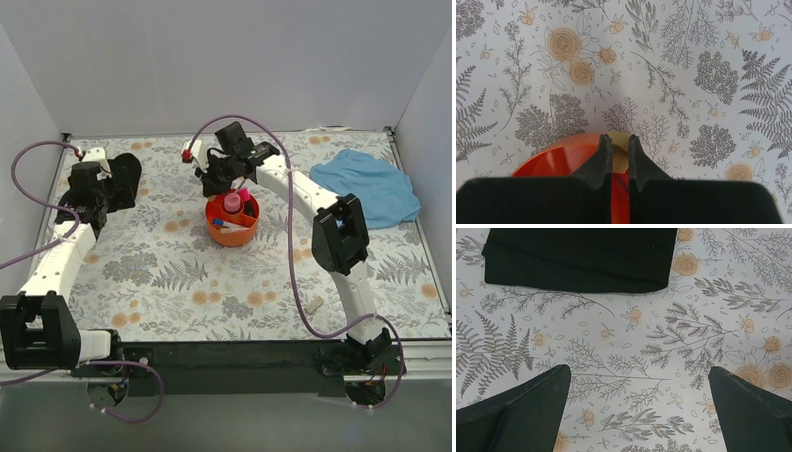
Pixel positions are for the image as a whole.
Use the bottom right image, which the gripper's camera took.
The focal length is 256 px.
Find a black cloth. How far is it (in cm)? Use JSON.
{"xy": [582, 234], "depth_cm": 29.6}
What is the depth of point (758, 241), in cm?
32.0
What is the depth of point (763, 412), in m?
0.09
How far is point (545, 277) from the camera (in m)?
0.30
